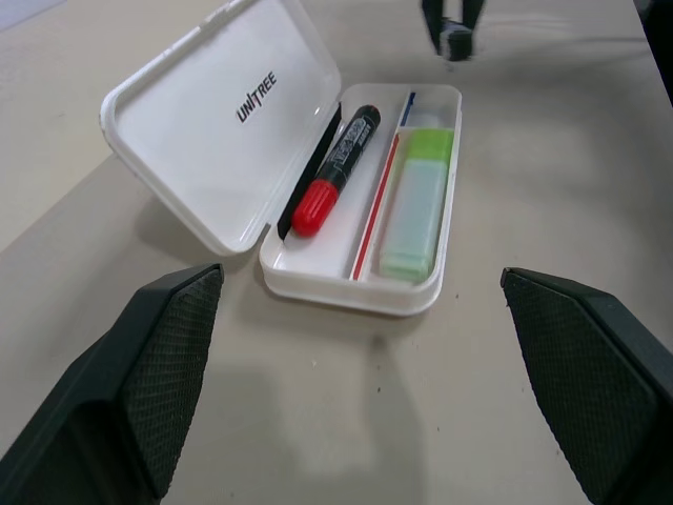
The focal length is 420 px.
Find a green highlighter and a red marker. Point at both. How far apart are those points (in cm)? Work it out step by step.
Green highlighter: pixel (412, 230), depth ≈ 20.8 cm
Red marker: pixel (321, 197), depth ≈ 22.8 cm
Difference in the image plane ≈ 5.0 cm
Depth difference = 22.8 - 20.8 = 2.0 cm
Distance = sqrt(difference in the image plane^2 + depth difference^2) = sqrt(5.0^2 + 2.0^2) = 5.4 cm
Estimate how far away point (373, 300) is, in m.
0.189
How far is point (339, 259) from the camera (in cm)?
21.5
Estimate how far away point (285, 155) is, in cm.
24.2
